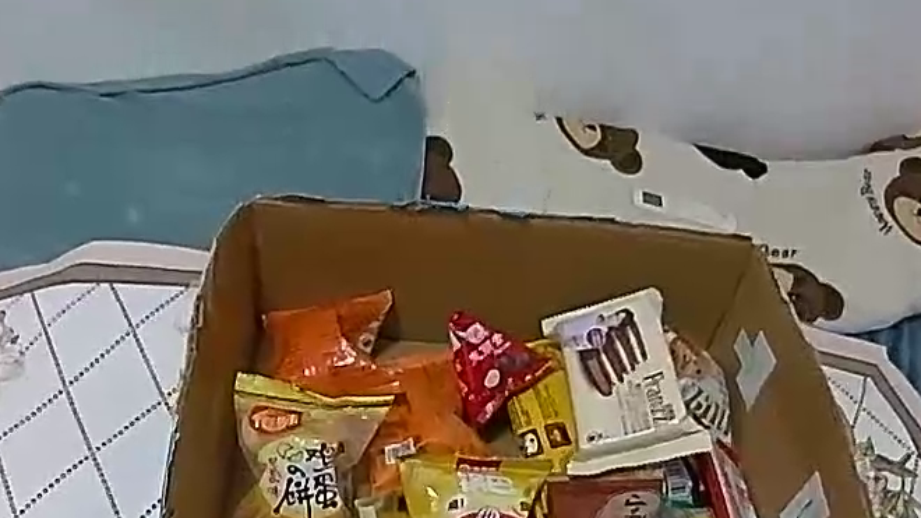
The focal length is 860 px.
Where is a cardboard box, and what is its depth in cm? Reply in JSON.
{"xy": [283, 254], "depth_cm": 52.8}
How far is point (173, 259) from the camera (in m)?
0.61
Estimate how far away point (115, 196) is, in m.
1.18
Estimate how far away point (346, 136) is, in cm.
120.8
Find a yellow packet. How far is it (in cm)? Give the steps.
Position in the image: (477, 513)
Edges: (409, 510), (540, 516)
Size in pixels = sqrt((540 - 409)**2 + (516 - 510)**2) = 131 px
Actual size ~ 6.8 cm
Distance from the camera = focal length * actual size / size in pixels = 860 * 6.8 / 131 = 44.6 cm
